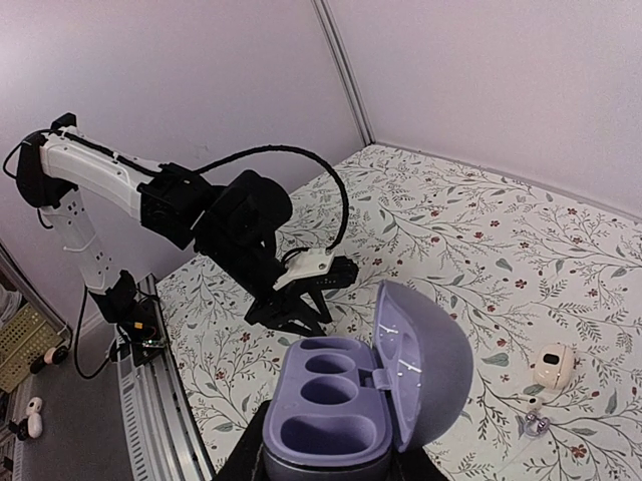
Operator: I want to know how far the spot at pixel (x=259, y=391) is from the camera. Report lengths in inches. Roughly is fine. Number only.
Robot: 17
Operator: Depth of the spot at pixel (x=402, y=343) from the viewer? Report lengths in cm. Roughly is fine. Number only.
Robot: 8
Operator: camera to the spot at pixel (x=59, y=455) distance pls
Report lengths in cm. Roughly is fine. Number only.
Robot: 42
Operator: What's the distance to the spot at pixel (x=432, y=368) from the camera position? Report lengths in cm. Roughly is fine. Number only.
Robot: 7
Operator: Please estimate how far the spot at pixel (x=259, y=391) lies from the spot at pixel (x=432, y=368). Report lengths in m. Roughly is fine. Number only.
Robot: 0.43
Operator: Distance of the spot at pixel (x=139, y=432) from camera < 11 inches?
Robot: No
